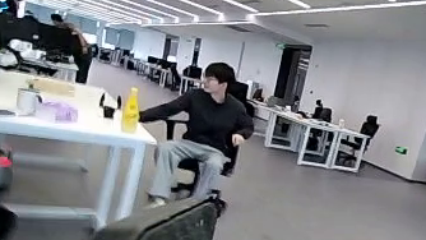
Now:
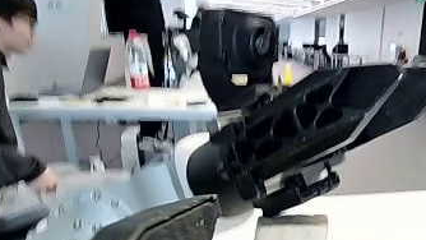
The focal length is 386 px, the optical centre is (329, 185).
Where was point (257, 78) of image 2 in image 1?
moved
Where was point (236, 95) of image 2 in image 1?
moved
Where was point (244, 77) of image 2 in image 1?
hidden
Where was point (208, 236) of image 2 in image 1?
on the gripper
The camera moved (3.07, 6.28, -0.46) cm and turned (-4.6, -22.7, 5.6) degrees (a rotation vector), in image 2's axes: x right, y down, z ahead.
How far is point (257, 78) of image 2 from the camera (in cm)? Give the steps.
In image 1: it moved, so can't triangulate
Estimated depth ≈ 19.3 cm
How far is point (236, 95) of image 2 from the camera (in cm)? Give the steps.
In image 1: it moved, so can't triangulate
Estimated depth ≈ 19.2 cm
